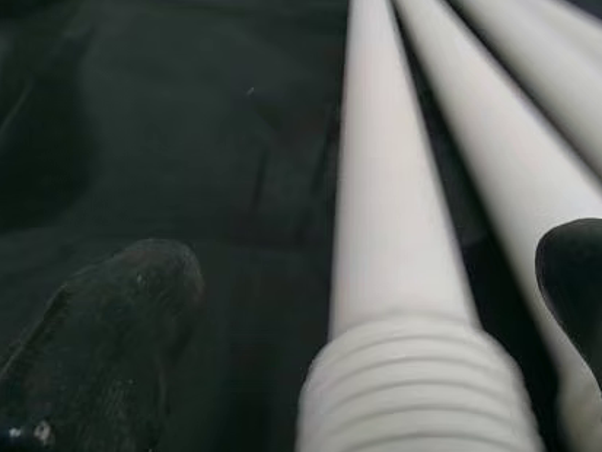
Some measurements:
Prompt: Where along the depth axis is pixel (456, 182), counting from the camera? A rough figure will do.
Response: approximately 23 cm

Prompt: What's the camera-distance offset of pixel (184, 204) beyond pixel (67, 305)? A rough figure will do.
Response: approximately 14 cm

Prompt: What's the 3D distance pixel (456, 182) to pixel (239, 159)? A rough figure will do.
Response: approximately 9 cm

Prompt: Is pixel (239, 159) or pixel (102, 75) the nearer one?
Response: pixel (239, 159)

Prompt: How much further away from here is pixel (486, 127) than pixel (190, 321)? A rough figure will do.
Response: approximately 13 cm

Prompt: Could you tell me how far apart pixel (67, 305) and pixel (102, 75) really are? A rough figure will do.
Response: approximately 25 cm

